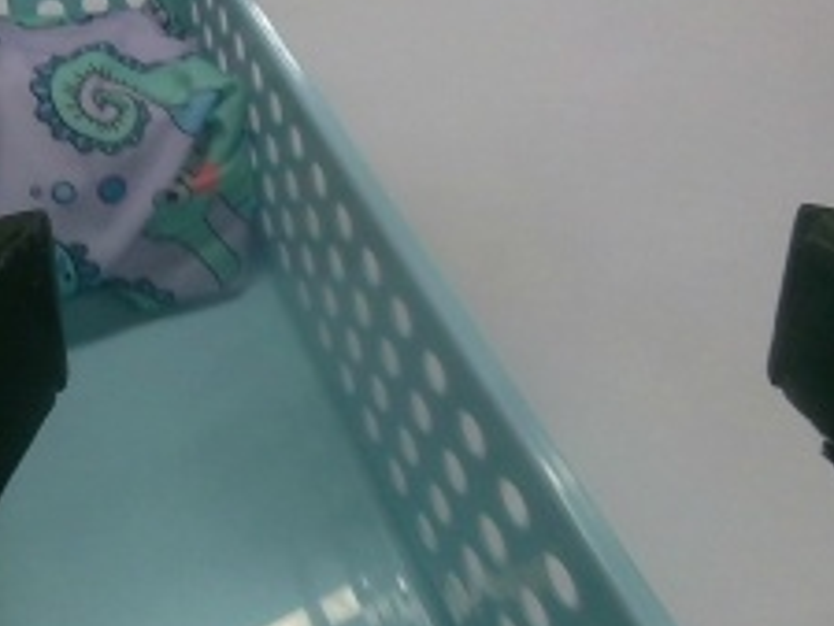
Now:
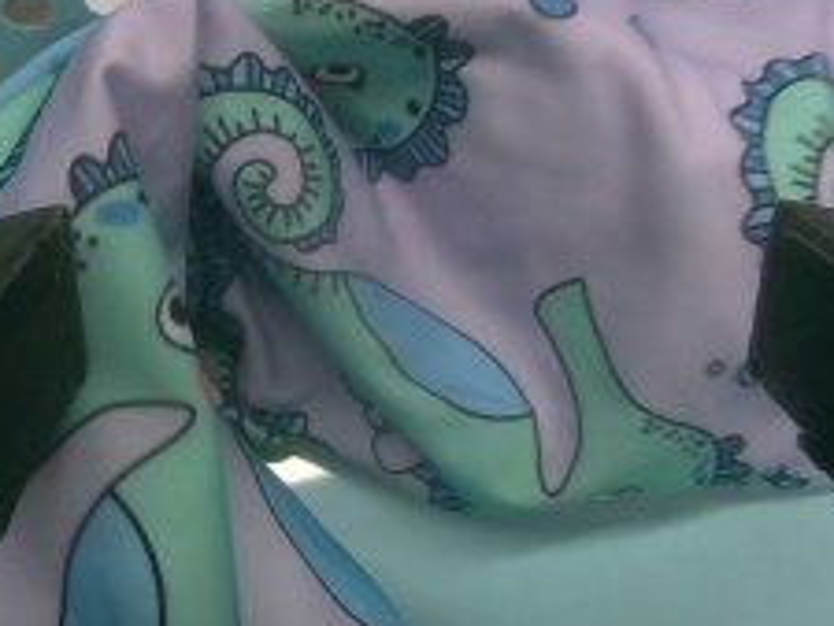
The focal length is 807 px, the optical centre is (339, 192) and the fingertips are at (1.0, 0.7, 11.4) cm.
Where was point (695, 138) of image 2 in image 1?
[4, 76]
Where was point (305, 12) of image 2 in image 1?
out of view
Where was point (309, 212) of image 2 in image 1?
out of view
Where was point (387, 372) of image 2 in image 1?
out of view
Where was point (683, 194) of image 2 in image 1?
out of view
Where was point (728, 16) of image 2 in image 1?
[67, 35]
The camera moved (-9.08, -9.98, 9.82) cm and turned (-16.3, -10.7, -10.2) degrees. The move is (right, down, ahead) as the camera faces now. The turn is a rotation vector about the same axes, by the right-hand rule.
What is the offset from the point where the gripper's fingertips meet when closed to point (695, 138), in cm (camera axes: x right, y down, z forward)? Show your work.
Match in image 1: (4, 76)
Lens distortion: small
Corrected for the turn = (4, 76) rotated by (16.3, 10.7, 10.2) degrees = (194, -209)
Shift in x = 194 - 695 = -501 px
Pixels from centre = 194 - 339 = -145 px
Depth = (focal length × move right - pixels from centre × move ahead) / shift = (807 × (-9.08) - (-145) × 9.82) / (-501) = (-7327.56 - (-1423.9)) / (-501) = -5903.66 / (-501) = 11.8 cm
Right of the camera = (x - centre x) × depth / focal length = (695 - 339) × 11.8 / 807 = 5.2 cm
Down from the camera = (y - centre y) × depth / focal length = (138 - 192) × 11.8 / 807 = -0.8 cm
From the fingertips = (right, down, depth) - fingertips = (5.2, -0.8, 11.8) - (1.0, 0.7, 11.4) = (4.2, -1.5, 0.4) cm
If I closed now, would that point be between the fingertips? maybe
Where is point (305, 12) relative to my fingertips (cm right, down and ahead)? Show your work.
Match in image 1: out of view, so can't triangulate
Depth ≈ 12.5 cm
Right of the camera = (x - centre x) × depth / focal length = (305 - 339) × 12.5 / 807 = -0.5 cm
Down from the camera = (y - centre y) × depth / focal length = (12 - 192) × 12.5 / 807 = -2.8 cm
From the fingertips = (right, down, depth) - fingertips = (-0.5, -2.8, 12.5) - (1.0, 0.7, 11.4) = (-1.5, -3.5, 1.1) cm
If I closed now, would that point be between the fingertips? no
